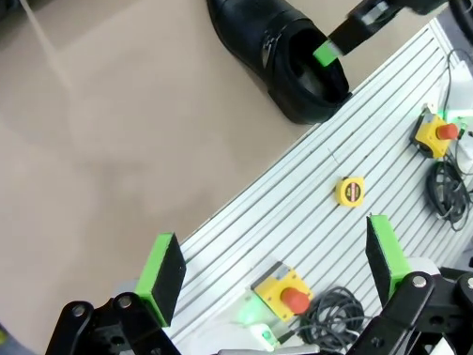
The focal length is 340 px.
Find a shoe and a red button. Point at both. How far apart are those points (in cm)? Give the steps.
Shoe: at (260, 27), depth ≈ 40.8 cm
Red button: at (297, 300), depth ≈ 51.0 cm
Gap in the image plane ≈ 40.4 cm
Depth gap = 51.0 − 40.8 = 10.2 cm
Total distance = √(gap in the image plane² + depth gap²) = √(40.4² + 10.2²) = 41.7 cm
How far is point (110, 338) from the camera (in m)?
0.090
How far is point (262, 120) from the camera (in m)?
0.467
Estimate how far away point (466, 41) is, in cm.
209.8
